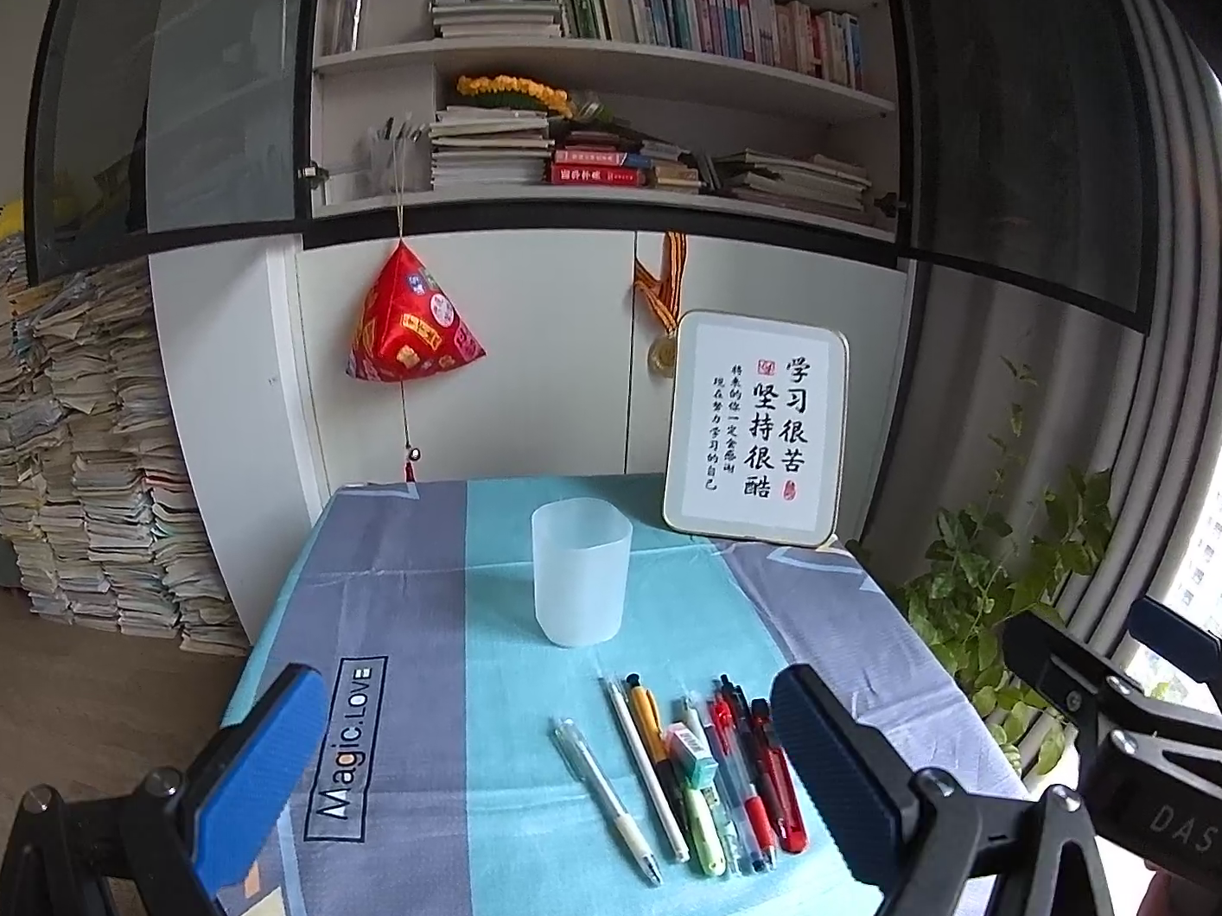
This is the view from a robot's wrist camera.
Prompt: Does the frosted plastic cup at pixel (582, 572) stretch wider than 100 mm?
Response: No

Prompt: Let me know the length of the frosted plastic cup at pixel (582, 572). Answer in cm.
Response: About 11.9 cm

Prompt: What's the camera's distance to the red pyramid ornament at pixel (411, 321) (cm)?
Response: About 63.0 cm

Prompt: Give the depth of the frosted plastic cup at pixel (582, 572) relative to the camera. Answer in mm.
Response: About 375 mm

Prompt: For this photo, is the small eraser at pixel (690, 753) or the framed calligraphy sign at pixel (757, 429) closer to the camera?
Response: The small eraser

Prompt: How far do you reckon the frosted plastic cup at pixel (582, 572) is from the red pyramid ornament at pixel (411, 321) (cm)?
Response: About 43.7 cm

